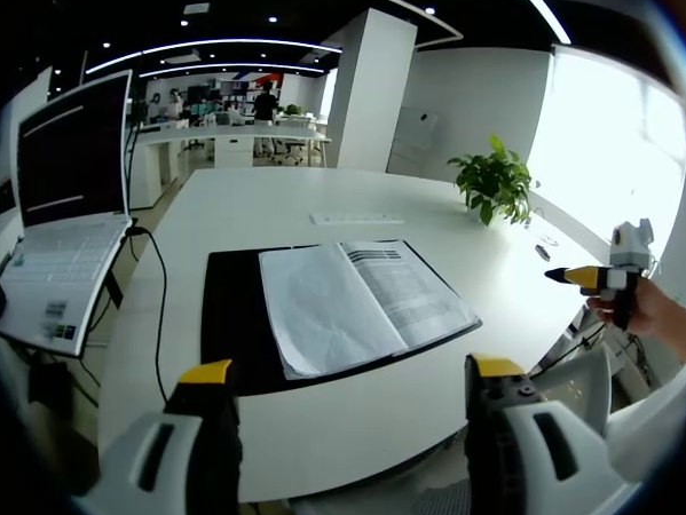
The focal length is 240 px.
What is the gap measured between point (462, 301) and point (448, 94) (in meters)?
3.370

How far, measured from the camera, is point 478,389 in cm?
7.5

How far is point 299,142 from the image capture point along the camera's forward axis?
381.7 cm

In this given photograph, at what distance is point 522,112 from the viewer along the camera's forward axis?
5.634 feet

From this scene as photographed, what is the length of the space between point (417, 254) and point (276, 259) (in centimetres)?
34.8

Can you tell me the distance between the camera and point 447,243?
0.686 m

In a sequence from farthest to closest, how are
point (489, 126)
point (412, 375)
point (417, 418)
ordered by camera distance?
point (489, 126) > point (412, 375) > point (417, 418)

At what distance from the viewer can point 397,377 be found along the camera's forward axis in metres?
0.309

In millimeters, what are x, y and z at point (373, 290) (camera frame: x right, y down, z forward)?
(57, 60, 442)

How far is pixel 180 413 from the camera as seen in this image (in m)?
0.053

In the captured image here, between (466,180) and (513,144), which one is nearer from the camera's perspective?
(466,180)

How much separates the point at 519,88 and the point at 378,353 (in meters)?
3.080

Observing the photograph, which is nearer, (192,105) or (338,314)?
(338,314)

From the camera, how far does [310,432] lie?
8.95 inches

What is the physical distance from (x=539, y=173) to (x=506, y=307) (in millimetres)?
2258

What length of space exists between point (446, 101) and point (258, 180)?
3089 millimetres

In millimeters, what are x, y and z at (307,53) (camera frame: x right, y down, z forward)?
(-985, -5375, 4624)

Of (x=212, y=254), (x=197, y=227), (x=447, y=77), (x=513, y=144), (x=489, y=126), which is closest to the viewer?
(x=212, y=254)

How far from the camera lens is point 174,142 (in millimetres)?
2361

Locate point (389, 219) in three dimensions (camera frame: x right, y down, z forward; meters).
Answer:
(0.151, -0.123, 0.761)

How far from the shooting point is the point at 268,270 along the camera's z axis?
452 mm

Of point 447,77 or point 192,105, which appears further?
point 192,105

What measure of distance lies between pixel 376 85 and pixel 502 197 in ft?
8.269
